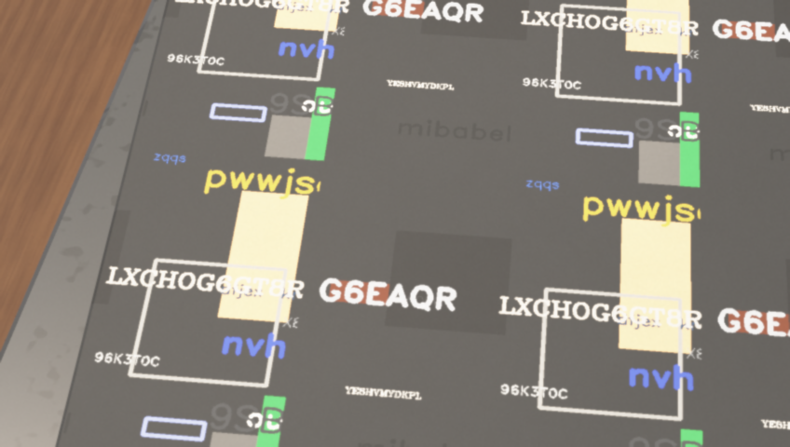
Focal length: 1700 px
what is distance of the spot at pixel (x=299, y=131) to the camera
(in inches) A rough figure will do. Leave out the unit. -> 15
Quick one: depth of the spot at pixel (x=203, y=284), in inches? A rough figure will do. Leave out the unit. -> 14
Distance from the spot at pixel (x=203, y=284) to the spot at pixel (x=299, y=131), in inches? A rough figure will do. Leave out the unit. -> 2
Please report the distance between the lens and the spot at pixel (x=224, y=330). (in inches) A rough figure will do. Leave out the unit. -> 13
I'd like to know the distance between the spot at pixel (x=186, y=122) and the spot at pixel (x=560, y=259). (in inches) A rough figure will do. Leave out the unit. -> 3
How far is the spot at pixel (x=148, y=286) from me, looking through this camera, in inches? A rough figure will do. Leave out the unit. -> 14
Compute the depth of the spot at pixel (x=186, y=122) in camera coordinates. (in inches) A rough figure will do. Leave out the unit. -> 15
